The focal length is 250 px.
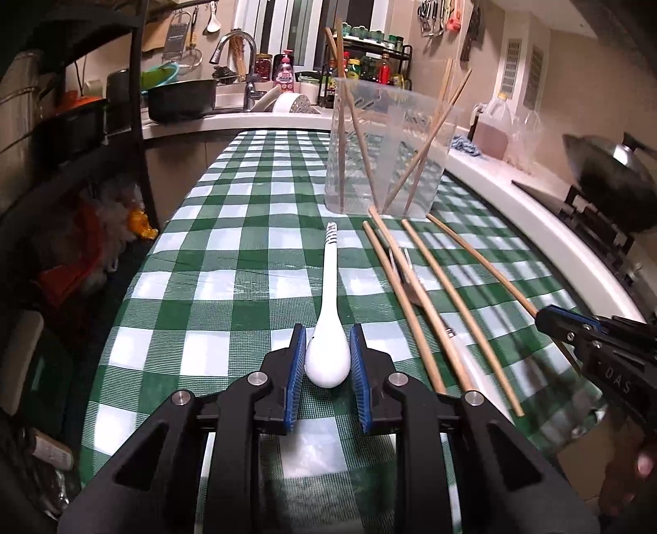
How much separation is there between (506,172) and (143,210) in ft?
3.616

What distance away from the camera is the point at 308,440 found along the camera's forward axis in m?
0.107

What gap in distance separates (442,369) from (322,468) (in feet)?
0.322

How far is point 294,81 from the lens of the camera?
0.985 metres

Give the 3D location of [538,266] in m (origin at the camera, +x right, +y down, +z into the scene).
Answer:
(0.295, -0.001, 0.267)

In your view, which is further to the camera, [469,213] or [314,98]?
[314,98]

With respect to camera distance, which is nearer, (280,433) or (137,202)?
(280,433)

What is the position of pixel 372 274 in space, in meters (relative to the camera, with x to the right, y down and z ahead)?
(0.037, 0.006, 0.213)

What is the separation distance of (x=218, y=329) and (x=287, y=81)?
1180 mm

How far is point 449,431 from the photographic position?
6.4cm

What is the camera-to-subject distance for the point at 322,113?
0.760 meters

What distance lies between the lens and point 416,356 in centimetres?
15.3

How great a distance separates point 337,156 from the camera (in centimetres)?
25.5

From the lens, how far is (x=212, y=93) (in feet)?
1.795

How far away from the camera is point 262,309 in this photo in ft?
0.558

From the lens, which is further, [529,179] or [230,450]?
[529,179]

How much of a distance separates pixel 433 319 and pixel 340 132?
0.201 meters

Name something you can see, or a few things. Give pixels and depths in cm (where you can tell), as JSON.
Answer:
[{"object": "bench", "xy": [230, 296], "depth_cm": 17.5}, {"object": "clear container", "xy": [390, 148]}]
